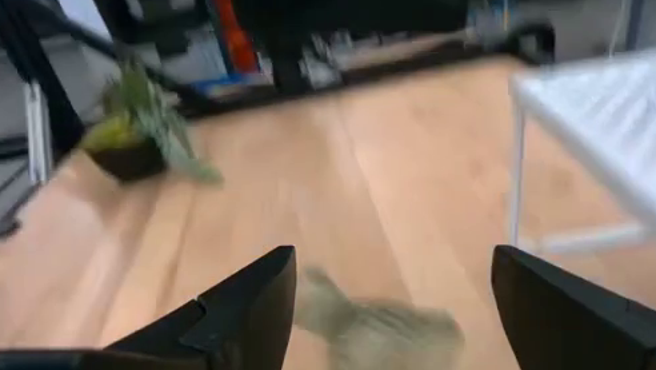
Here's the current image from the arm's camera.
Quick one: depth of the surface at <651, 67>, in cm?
24.4 cm.
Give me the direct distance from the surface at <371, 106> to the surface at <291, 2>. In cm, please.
51.9 cm.
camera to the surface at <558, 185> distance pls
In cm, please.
39.0 cm.
